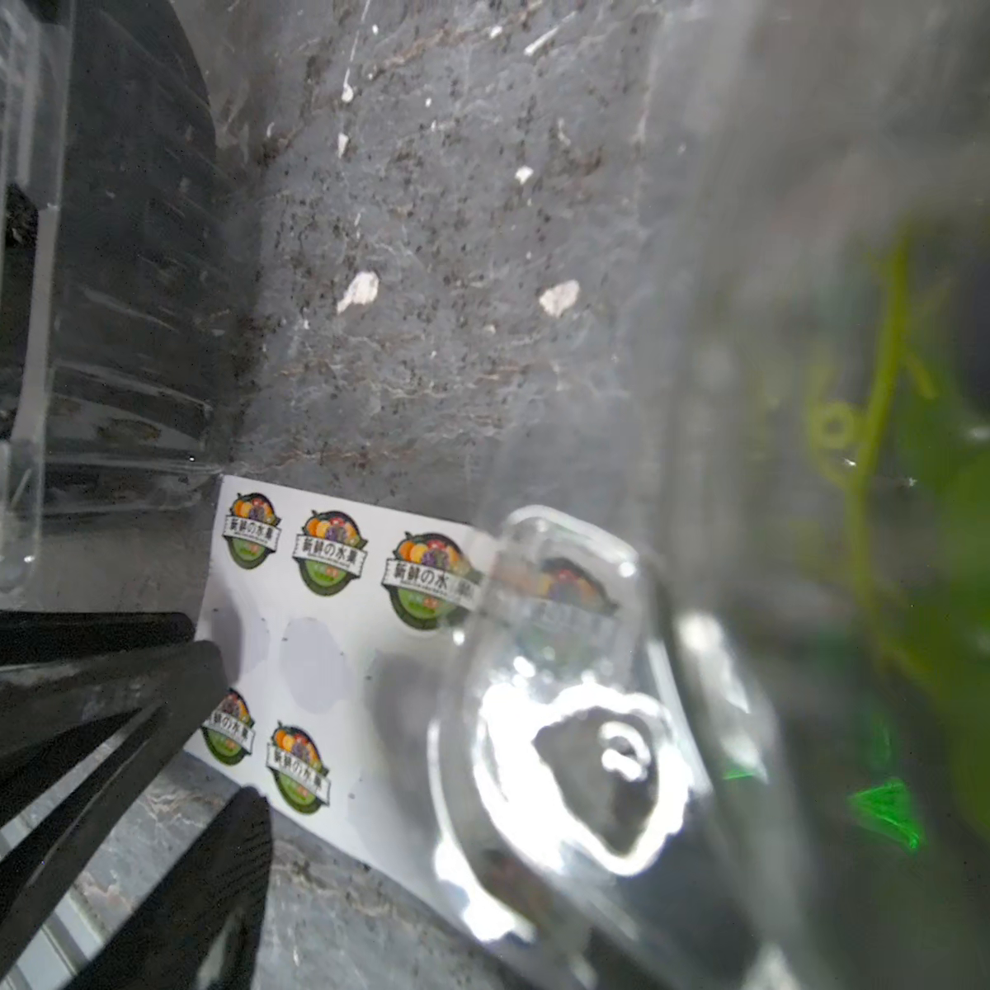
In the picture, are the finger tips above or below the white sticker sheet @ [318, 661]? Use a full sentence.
The finger tips appear below the white sticker sheet @ [318, 661] in the picture.
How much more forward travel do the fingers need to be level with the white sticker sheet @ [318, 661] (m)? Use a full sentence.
The fingertips would draw even with the white sticker sheet @ [318, 661] after a forward move of 0.040 m.
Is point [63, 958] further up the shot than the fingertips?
No.
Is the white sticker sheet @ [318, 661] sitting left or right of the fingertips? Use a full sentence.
Relative to the gripper, the white sticker sheet @ [318, 661] is on the left.
